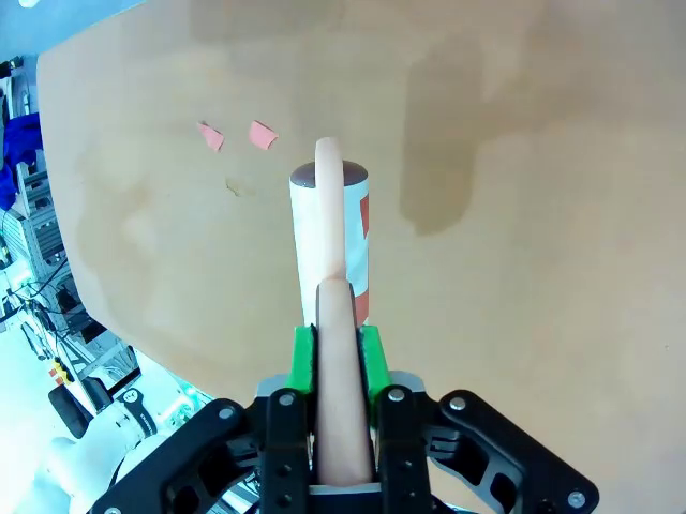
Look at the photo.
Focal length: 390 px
Measure the straight-line distance from the surface at [323, 334] to the lint roller at [330, 241].
A. 0.04 metres
B. 0.16 metres
C. 0.08 metres
Answer: A
Depth estimate for the lint roller at [330, 241], please.
A. 0.17 metres
B. 0.09 metres
C. 0.29 metres
D. 0.05 metres
Answer: A
Is the surface at [508, 310] less than 0.1 metres from the camera?
A. Yes
B. No
Answer: B
Find which of the surface at [323, 334] and the surface at [483, 184] lies farther from the camera.
A. the surface at [323, 334]
B. the surface at [483, 184]
Answer: B
How much distance separates the camera from the surface at [632, 405]?
A. 0.46 metres
B. 0.26 metres
C. 0.15 metres
Answer: B
If I'm looking through this camera, how far away is the surface at [664, 285]?
A. 0.22 metres
B. 0.10 metres
C. 0.05 metres
D. 0.02 metres
Answer: A
depth of the surface at [430, 62]
A. 0.11 metres
B. 0.03 metres
C. 0.24 metres
D. 0.05 metres
Answer: C
